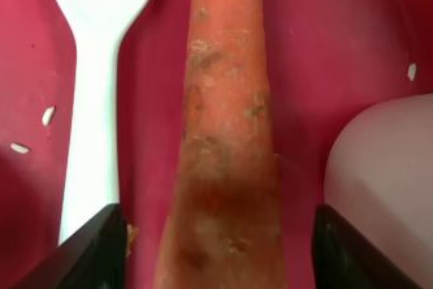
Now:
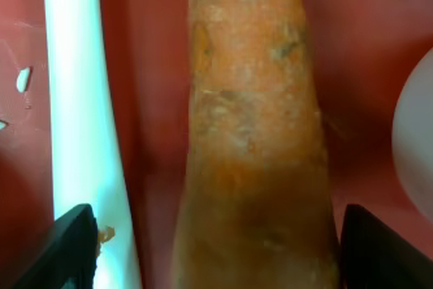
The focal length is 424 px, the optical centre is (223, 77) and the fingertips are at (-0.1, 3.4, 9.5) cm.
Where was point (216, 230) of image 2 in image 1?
[195, 241]
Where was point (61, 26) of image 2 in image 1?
[86, 78]
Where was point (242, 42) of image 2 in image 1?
[225, 103]
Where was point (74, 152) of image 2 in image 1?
[84, 176]
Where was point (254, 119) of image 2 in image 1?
[229, 159]
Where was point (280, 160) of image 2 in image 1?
[246, 191]
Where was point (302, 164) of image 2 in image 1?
[262, 195]
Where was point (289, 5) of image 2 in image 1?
[259, 80]
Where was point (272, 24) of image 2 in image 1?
[247, 92]
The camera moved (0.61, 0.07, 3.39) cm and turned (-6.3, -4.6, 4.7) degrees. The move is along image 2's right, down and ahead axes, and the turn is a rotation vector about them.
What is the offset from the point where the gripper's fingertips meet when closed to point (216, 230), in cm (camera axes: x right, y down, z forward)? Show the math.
In image 1: (195, 241)
Lens distortion: small
With the camera's turn undone = (195, 241) rotated by (6.3, 4.6, -4.7) degrees = (241, 190)
Disparity in y = 190 - 230 = -40 px
Pixels from centre = 190 - 77 = 113 px
Depth = (focal length * move down - pixels from centre * move ahead) / disparity = (424 * 0.07 - 113 * 3.39) / (-40) = (29.68 - 383.07) / (-40) = -353.39 / (-40) = 8.8 cm
Right of the camera = (x - centre x) * depth / focal length = (216 - 223) * 8.8 / 424 = -0.1 cm
Down from the camera = (y - centre y) * depth / focal length = (230 - 77) * 8.8 / 424 = 3.2 cm
Offset = (right, down, depth) - fingertips = (-0.1, 3.2, 8.8) - (-0.1, 3.4, 9.5) = (0.0, -0.2, -0.7) cm
Between the fingers? yes
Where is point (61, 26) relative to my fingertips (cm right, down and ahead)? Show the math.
In image 1: (86, 78)
Lens distortion: small
With the camera's turn undone = (86, 78) rotated by (6.3, 4.6, -4.7) degrees = (121, 41)
Disparity in x = 121 - 61 = 60 px
Pixels from centre = 121 - 223 = -102 px
Depth = (focal length * move right - pixels from centre * move ahead) / disparity = (424 * 0.61 - (-102) * 3.39) / 60 = (258.64 - (-345.78)) / 60 = 604.42 / 60 = 10.1 cm
Right of the camera = (x - centre x) * depth / focal length = (61 - 223) * 10.1 / 424 = -3.9 cm
Down from the camera = (y - centre y) * depth / focal length = (26 - 77) * 10.1 / 424 = -1.2 cm
Offset = (right, down, depth) - fingertips = (-3.9, -1.2, 10.1) - (-0.1, 3.4, 9.5) = (-3.8, -4.6, 0.6) cm
Between the fingers? no
